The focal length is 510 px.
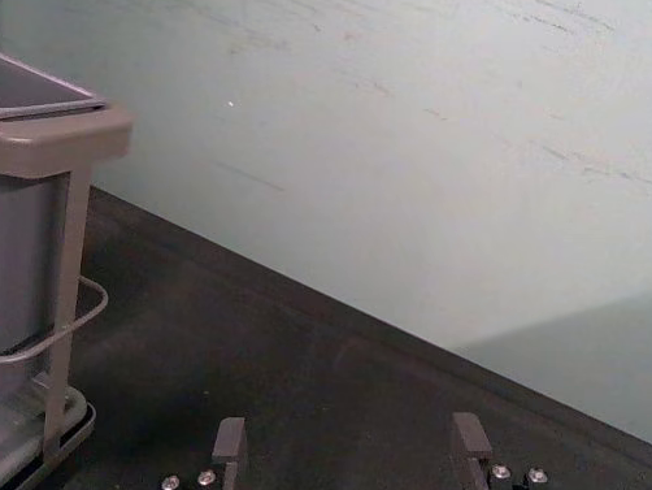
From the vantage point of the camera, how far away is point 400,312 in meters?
0.748

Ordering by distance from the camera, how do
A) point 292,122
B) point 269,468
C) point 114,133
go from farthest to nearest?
point 292,122, point 269,468, point 114,133

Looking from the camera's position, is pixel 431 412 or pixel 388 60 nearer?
pixel 431 412

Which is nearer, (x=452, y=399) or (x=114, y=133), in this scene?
(x=114, y=133)

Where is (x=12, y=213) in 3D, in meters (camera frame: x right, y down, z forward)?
(-0.100, -0.010, 0.159)

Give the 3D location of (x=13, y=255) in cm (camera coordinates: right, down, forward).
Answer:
(-10.5, 0.3, 16.8)

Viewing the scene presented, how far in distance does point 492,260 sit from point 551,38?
275mm

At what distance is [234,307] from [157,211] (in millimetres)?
478

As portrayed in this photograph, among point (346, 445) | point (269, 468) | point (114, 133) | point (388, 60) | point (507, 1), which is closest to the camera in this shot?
point (114, 133)

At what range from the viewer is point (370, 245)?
28.45 inches

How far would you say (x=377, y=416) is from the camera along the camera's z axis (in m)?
0.326

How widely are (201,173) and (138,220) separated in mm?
325

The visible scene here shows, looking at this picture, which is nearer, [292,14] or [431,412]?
[431,412]

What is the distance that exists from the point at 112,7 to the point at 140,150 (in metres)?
0.201

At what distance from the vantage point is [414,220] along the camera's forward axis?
69.1 cm

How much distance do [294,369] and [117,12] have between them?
0.612 m

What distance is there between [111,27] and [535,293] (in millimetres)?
692

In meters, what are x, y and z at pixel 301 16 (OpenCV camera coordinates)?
(-0.030, -0.287, 0.638)

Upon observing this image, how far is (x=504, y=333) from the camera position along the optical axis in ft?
2.339

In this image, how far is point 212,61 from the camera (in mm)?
692

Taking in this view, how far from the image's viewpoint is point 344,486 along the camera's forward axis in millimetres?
273

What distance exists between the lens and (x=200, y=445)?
0.265 meters

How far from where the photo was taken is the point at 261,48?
2.188 ft
